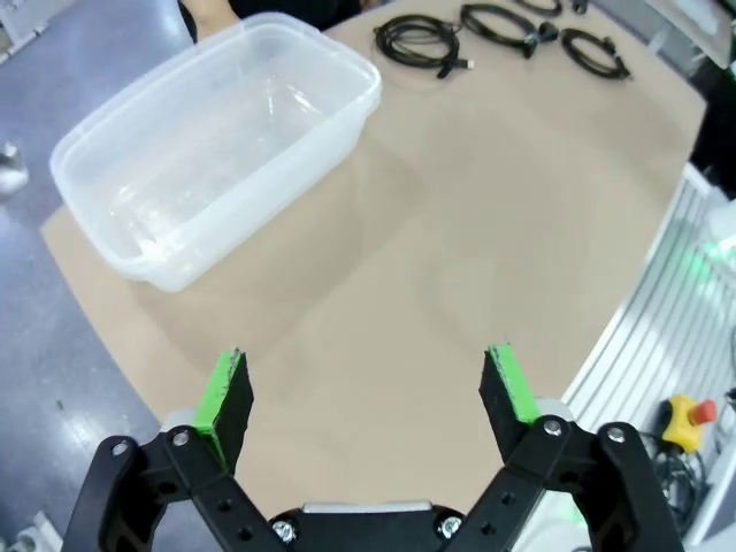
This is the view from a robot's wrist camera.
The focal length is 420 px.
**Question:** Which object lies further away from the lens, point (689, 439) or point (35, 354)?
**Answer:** point (35, 354)

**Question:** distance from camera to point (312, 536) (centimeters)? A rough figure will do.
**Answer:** about 7 centimeters

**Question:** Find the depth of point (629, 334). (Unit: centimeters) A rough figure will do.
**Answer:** about 62 centimeters

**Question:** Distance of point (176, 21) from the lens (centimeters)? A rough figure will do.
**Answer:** about 187 centimeters

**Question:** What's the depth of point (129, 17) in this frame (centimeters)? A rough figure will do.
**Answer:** about 188 centimeters

